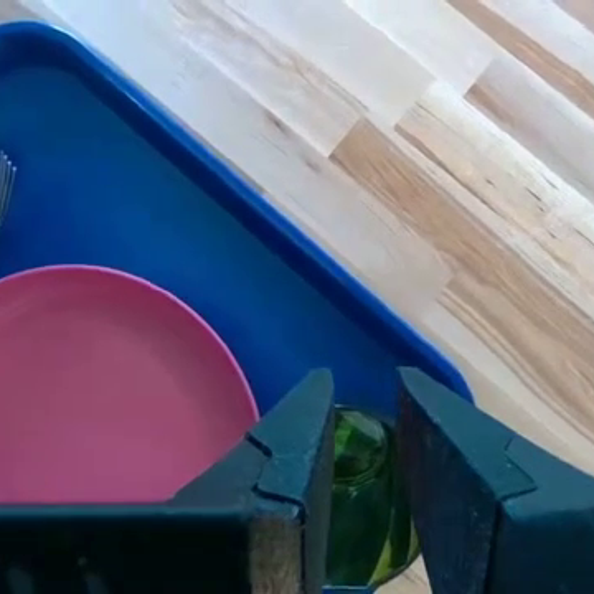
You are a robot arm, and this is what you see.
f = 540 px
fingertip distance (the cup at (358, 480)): 10.6 inches
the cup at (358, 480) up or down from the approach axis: down
